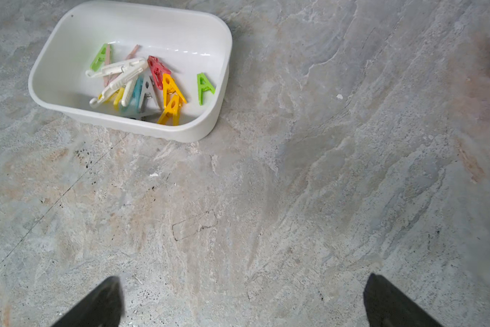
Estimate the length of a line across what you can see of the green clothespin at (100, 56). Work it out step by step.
Actual size ≈ 4.1 cm
Edge pixels: (92, 70), (106, 47)
Apparent size = sqrt((106 - 92)^2 + (70 - 47)^2) = 27 px
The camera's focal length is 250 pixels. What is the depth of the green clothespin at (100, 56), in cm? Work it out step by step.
Distance = focal length * actual size / apparent size = 250 * 4.1 / 27 = 38.0 cm
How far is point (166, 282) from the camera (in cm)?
27.9
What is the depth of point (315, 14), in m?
0.405
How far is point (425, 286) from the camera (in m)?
0.270
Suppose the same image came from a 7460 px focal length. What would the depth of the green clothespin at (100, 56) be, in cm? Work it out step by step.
Distance = focal length * actual size / apparent size = 7460 * 4.1 / 27 = 1132.8 cm
